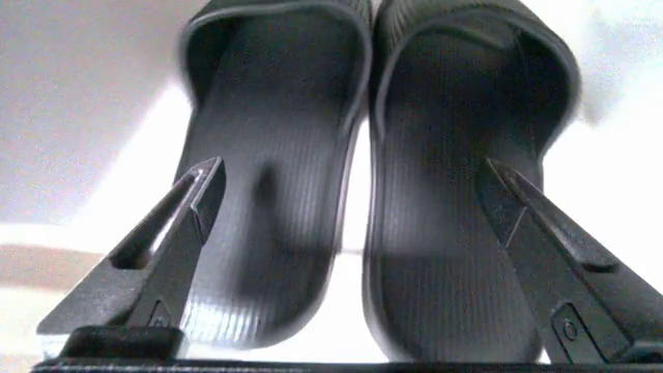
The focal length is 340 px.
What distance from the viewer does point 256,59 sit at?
0.19 meters

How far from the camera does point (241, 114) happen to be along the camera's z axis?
0.18 meters

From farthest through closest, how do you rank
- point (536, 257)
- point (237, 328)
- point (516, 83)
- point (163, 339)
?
1. point (516, 83)
2. point (237, 328)
3. point (536, 257)
4. point (163, 339)

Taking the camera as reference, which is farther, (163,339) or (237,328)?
(237,328)

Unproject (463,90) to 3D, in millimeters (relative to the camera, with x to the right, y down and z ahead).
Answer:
(73, -52, 184)

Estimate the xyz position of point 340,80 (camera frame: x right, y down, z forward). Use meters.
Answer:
(0.006, -0.058, 0.188)

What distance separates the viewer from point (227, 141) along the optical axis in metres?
0.17

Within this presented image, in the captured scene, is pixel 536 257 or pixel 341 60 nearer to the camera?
pixel 536 257

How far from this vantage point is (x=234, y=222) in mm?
152

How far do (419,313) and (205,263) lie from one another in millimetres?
91

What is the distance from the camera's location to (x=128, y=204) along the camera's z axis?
16.8cm

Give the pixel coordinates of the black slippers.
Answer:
(280,187)

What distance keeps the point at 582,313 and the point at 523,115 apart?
0.14m

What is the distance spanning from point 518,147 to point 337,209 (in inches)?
3.91

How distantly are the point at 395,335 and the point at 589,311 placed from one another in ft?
0.26

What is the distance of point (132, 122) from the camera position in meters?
0.18

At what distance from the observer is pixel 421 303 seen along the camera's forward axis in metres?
0.14

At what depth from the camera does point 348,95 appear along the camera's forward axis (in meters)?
0.18
